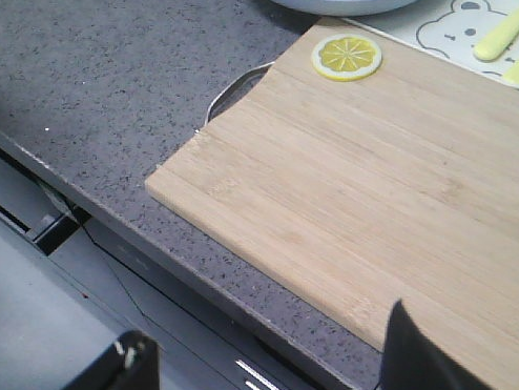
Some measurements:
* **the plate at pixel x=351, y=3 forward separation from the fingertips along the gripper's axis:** 39 centimetres.
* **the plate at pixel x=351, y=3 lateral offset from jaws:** 8 centimetres right.
